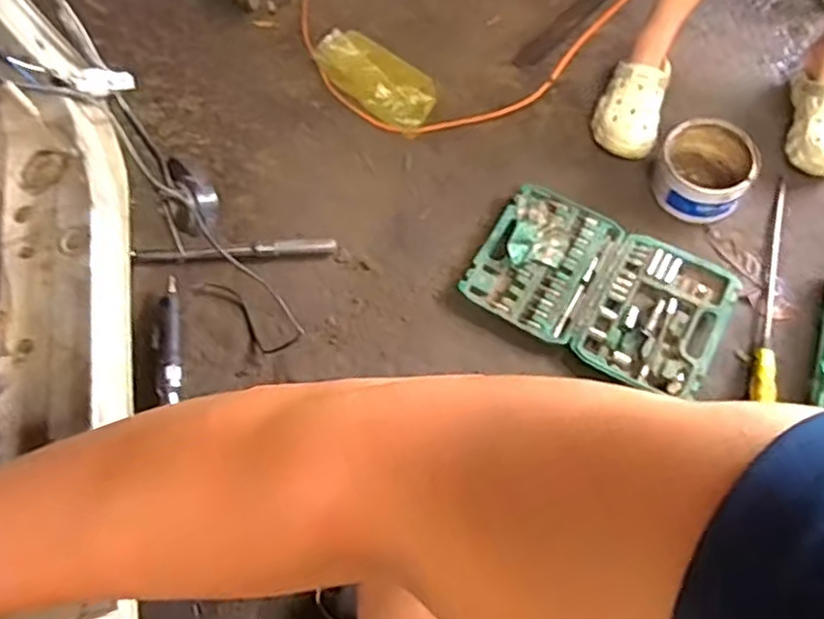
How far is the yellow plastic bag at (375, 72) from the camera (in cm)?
127.4
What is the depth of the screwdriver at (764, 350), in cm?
108.0
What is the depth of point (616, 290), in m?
1.068
